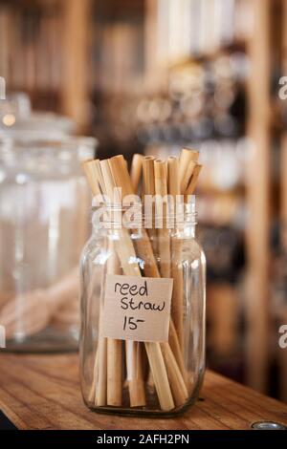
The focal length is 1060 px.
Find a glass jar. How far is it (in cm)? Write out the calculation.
Pixel: (143, 315)
Endpoints: (141, 216), (141, 413)
Size in the image = 413 - 216 = 197 px
True size ≈ 15.5 cm
Distance = focal length × true size / size in the image = 1060 × 15.5 / 197 = 83.4 cm
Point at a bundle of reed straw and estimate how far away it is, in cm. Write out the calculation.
Pixel: (156, 267)
Endpoints: (143, 405), (148, 157)
Size in the image = √((148 - 143)² + (405 - 157)²) = 248 px
True size ≈ 19.6 cm
Distance = focal length × true size / size in the image = 1060 × 19.6 / 248 = 83.8 cm
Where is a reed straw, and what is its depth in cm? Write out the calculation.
Pixel: (129, 269)
Endpoints: (106, 160), (139, 405)
Size in the image = √((139 - 106)² + (405 - 160)²) = 247 px
True size ≈ 19.3 cm
Distance = focal length × true size / size in the image = 1060 × 19.3 / 247 = 82.8 cm
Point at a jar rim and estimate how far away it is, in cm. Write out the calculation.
Pixel: (143, 215)
Endpoints: (93, 216), (196, 215)
Size in the image = √((196 - 93)² + (216 - 215)²) = 103 px
True size ≈ 8.2 cm
Distance = focal length × true size / size in the image = 1060 × 8.2 / 103 = 84.4 cm
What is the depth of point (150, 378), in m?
0.822
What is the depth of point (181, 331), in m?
0.833
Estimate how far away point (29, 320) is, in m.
1.081
